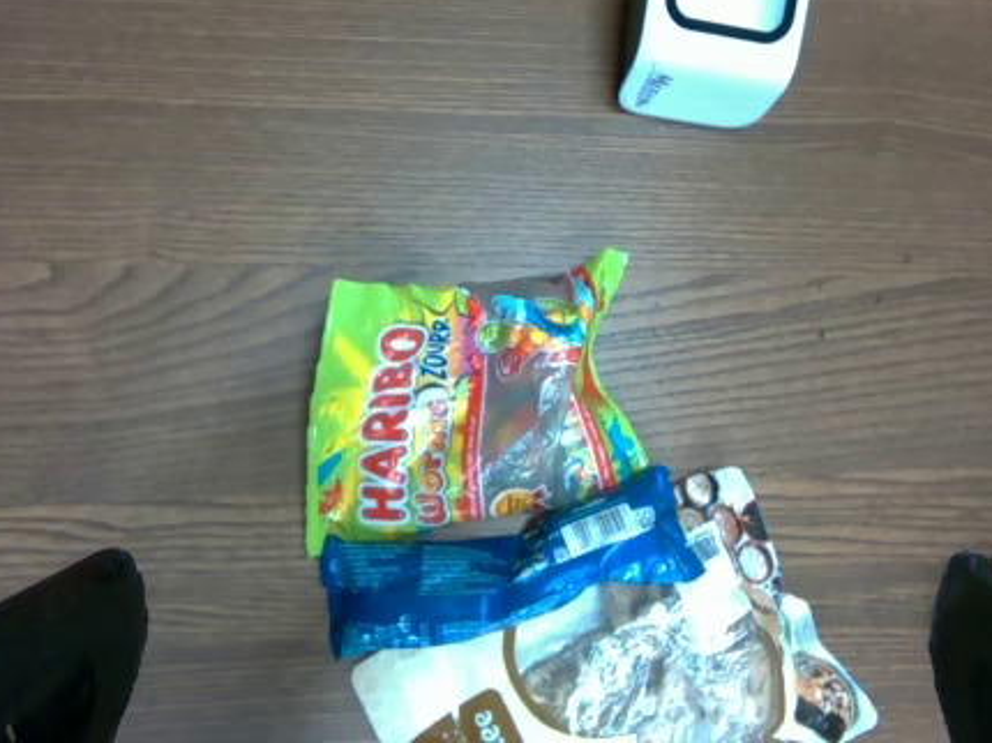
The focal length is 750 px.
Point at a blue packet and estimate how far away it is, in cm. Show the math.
Location: (421, 594)
Opposite edges: (327, 603), (679, 527)
Size in the image = sqrt((679 - 327)^2 + (603 - 527)^2) = 360 px
Actual size ≈ 17.8 cm
Distance from the camera = focal length * actual size / size in the image = 750 * 17.8 / 360 = 37.1 cm
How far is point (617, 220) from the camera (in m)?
0.438
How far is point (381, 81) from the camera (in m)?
0.425
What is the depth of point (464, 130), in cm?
43.0
